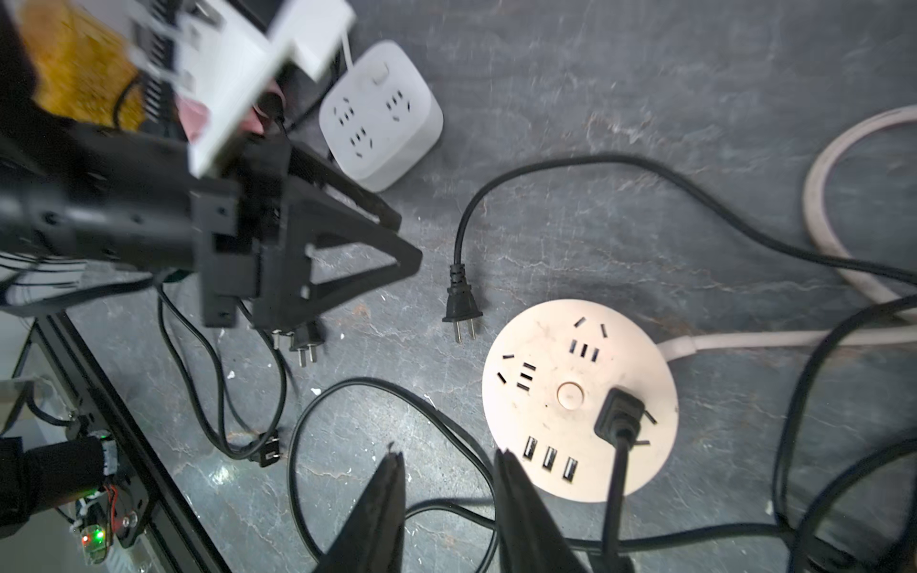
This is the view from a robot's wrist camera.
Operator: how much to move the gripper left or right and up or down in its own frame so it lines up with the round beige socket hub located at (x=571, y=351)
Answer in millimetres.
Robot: 72 to the right, 31 down
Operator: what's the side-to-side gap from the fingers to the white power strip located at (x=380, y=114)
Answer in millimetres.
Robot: 60 to the left
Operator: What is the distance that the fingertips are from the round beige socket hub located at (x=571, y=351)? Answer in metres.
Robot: 0.123
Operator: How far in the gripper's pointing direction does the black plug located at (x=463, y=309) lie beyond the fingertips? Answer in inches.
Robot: 5.6
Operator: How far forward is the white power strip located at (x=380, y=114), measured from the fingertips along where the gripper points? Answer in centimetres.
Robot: 23.6
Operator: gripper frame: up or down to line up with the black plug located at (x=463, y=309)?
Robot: down
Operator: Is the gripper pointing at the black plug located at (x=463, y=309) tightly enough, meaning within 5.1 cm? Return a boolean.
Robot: True
